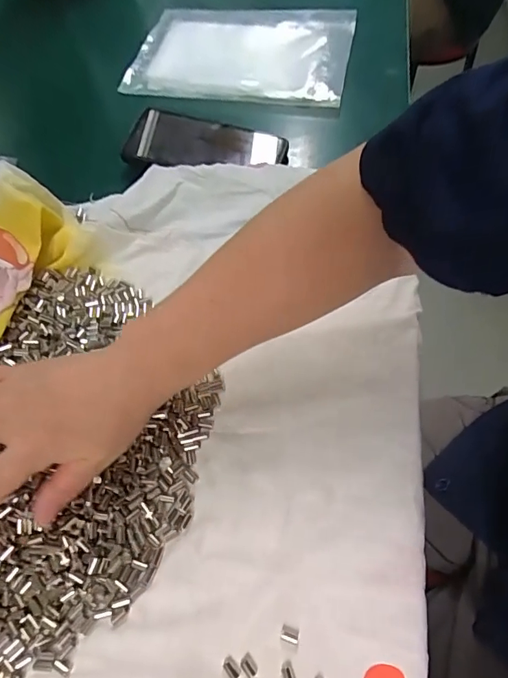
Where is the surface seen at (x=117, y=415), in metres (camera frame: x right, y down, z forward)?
(-0.087, 0.053, 0.292)

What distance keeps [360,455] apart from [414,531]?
0.064m

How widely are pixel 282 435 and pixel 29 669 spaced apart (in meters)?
0.220

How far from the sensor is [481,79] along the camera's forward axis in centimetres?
25.8

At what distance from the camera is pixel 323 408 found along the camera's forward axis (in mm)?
345

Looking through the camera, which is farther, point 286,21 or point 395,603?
point 286,21

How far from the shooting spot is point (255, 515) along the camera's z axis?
0.294m

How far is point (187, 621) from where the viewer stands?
259 millimetres

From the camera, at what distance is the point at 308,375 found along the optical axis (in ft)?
1.175

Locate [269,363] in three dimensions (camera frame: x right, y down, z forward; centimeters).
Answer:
(1.3, 2.4, 36.5)

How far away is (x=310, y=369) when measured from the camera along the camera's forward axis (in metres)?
0.361

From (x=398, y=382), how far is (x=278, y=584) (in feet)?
0.585

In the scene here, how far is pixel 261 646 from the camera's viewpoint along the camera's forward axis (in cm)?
24.8

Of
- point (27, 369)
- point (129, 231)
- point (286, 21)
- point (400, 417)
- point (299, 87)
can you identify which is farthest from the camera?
point (286, 21)

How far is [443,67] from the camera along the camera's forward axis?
131.6 cm

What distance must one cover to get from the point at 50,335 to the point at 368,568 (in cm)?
30.2

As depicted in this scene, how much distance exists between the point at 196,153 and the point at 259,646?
0.457 meters

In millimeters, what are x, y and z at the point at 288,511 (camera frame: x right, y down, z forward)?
(25, 121, 295)

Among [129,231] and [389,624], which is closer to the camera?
[389,624]

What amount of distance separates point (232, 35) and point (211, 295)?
1.610 feet

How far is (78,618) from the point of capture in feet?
0.854

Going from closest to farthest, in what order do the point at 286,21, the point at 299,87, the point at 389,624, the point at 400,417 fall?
the point at 389,624 → the point at 400,417 → the point at 299,87 → the point at 286,21
